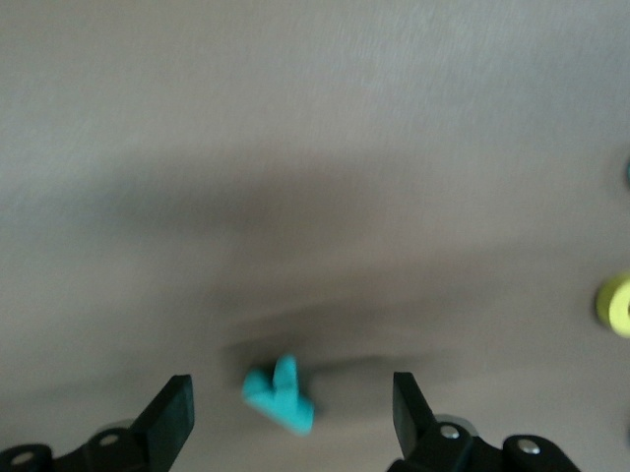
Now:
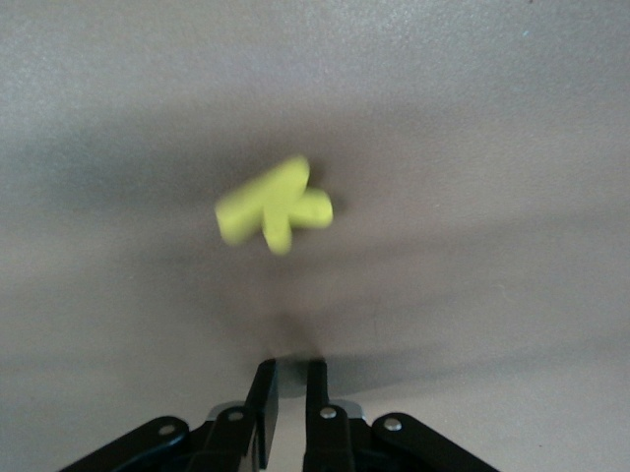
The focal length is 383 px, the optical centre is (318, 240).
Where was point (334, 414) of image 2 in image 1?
on the gripper
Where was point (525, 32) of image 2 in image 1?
[483, 367]
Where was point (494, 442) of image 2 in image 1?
out of view
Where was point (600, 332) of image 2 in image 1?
out of view
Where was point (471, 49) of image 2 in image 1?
[448, 376]
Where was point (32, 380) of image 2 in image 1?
out of view
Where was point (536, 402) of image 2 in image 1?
out of view
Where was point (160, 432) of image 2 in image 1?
on the gripper
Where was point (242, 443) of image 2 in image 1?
on the gripper
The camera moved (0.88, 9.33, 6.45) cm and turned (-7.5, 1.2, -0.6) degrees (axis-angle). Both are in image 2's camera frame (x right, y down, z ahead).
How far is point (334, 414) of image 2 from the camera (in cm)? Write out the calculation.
In image 1: it moves with the camera, so can't triangulate
Depth: about 11.6 cm
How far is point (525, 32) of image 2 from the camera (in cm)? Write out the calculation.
In image 1: (483, 367)
Lens distortion: small
Corrected for the turn = (483, 367) rotated by (7.5, -1.2, 0.6) degrees = (467, 314)
Parallax in y = 314 - 32 = 282 px
Pixels from centre = 314 - 240 = 74 px
Depth = (focal length * move down - pixels from centre * move ahead) / parallax = (383 * 9.33 - 74 * 6.45) / 282 = (3573.39 - 477.3) / 282 = 3096.09 / 282 = 11.0 cm
